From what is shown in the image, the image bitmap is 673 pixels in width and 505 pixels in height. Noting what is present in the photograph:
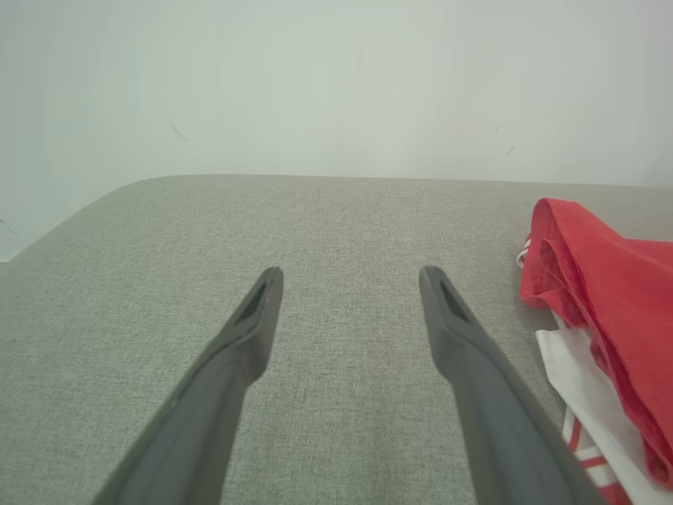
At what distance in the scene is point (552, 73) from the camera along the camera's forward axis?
531 millimetres

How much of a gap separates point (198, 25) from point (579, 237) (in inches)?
23.41

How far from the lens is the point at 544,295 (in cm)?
20.4

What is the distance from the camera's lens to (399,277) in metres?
0.264

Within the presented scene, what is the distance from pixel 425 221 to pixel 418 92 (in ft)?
1.073

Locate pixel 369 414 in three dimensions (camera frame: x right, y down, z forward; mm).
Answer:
(18, 88, 181)

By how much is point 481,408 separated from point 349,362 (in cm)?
14.4

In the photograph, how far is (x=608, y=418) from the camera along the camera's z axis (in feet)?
0.524

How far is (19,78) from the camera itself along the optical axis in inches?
23.04

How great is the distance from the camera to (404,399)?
186 mm

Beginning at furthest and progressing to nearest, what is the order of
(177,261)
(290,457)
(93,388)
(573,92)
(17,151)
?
(17,151) → (573,92) → (177,261) → (93,388) → (290,457)

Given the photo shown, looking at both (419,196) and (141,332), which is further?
(419,196)

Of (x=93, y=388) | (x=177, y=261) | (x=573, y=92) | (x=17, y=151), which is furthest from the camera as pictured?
(x=17, y=151)

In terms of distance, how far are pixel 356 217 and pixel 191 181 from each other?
0.261m

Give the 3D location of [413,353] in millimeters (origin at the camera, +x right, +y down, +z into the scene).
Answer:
(49, 63, 210)

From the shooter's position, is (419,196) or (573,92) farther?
(573,92)

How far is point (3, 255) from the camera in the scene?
776 mm

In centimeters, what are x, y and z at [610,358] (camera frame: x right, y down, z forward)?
(14.1, 5.5, 16.5)

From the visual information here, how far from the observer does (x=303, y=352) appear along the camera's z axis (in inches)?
8.38

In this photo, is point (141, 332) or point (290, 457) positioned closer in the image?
point (290, 457)

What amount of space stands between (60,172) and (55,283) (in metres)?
0.519

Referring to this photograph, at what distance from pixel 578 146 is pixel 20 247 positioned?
1165 millimetres

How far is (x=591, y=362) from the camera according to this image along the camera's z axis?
189mm
